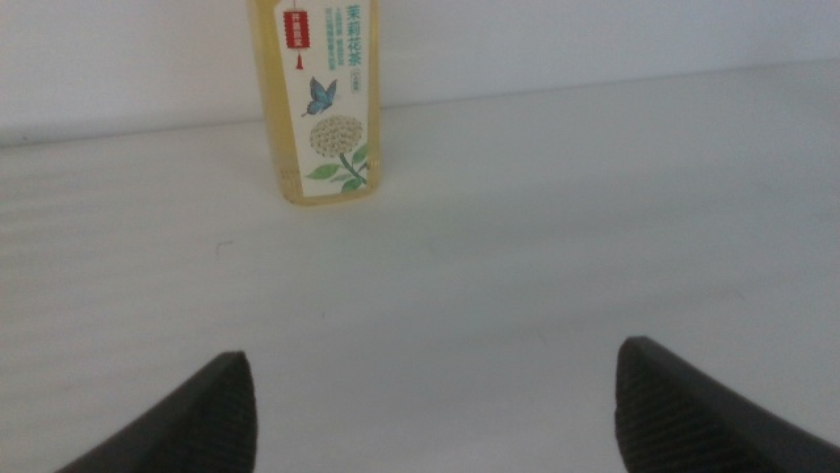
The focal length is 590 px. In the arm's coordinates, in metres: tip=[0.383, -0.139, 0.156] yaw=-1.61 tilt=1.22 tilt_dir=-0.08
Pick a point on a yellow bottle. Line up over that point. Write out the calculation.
Yellow bottle: at (322, 97)
Where the gripper would land: below the image
Gap right in the image ≈ -0.048 m
Gap up in the image ≈ 0.211 m
Image right, in the arm's axes = (cos(yaw), sin(yaw)) = (cos(-1.61), sin(-1.61)) = (-0.039, -0.999)
Image up, in the arm's axes = (-sin(yaw), cos(yaw)) = (0.999, -0.039)
Move = gap right × image right + gap up × image up = -0.048 × (-0.039, -0.999) + 0.211 × (0.999, -0.039) = (0.213, 0.040) m
New position = tip + move = (0.383, -0.139) + (0.213, 0.040) = (0.596, -0.099) m
Distance to move = √(0.213² + 0.040²) = 0.217 m
Already lined up (within 0.02 m)? 0.217 ≥ 0.02, so no
